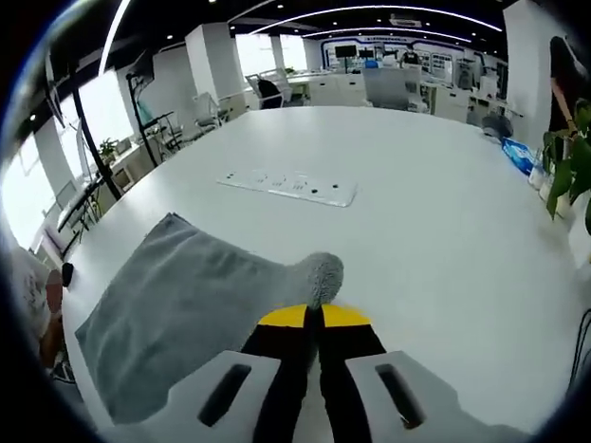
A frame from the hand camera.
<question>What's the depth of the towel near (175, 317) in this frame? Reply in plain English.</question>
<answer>It's about 188 mm away.</answer>
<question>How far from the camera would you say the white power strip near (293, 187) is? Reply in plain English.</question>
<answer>Depth: 328 mm.</answer>
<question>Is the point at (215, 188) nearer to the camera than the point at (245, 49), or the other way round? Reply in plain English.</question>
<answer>Closer: the point at (215, 188)</answer>
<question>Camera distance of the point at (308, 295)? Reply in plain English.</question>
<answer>Roughly 115 mm.</answer>
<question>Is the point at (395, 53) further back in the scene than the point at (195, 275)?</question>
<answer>Yes.</answer>
